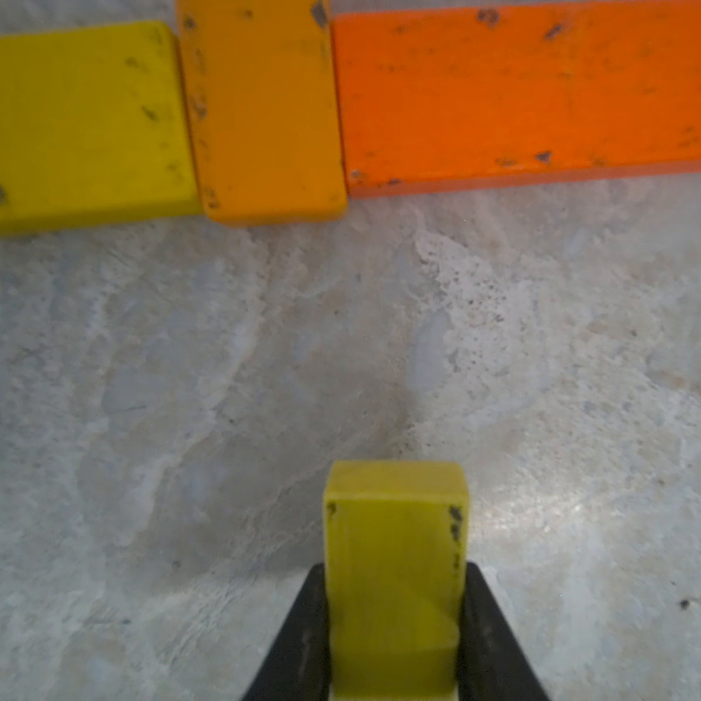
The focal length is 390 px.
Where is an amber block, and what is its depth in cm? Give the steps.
Pixel: (266, 109)
Endpoints: (187, 116), (337, 101)
Size in pixels = √((337 - 187)² + (116 - 101)²) = 151 px
True size ≈ 2.8 cm
Depth = focal length × true size / size in pixels = 390 × 2.8 / 151 = 7.2 cm
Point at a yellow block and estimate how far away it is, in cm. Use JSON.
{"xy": [13, 128], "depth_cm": 7.1}
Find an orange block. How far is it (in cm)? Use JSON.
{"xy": [547, 90], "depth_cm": 7.7}
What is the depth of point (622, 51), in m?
0.077
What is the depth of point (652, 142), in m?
0.080
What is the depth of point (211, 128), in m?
0.074
